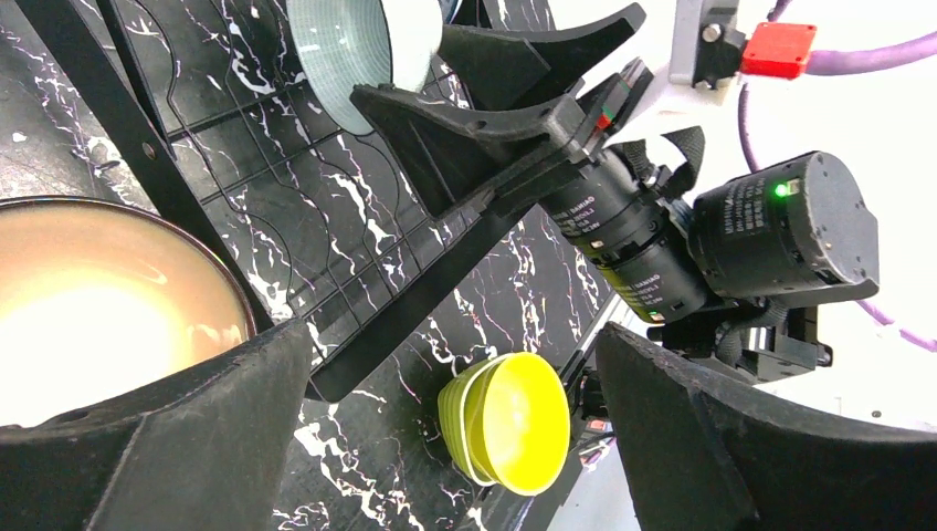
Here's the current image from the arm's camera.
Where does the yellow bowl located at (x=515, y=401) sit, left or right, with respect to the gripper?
Right
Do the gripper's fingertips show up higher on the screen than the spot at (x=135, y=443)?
Yes
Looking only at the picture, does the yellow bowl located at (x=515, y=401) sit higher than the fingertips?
No
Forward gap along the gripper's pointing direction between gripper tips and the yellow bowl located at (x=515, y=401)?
About 4.4 in
